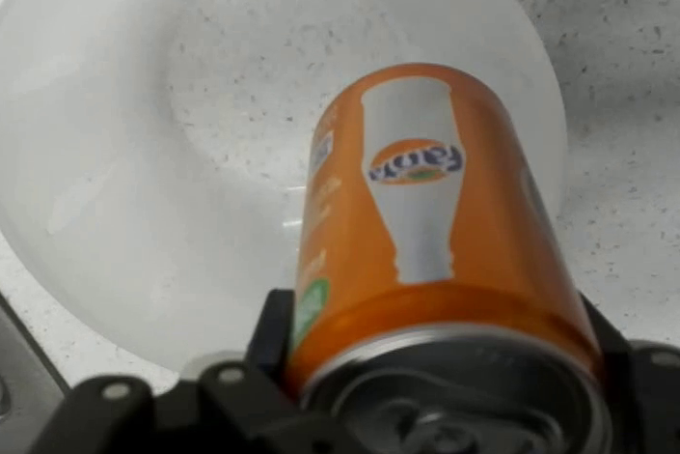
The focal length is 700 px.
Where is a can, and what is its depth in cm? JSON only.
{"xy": [446, 354], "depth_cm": 12.0}
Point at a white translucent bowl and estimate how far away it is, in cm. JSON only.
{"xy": [192, 21], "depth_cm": 29.5}
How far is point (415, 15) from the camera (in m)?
0.288
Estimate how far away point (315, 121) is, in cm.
32.0
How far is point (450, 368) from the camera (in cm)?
12.2
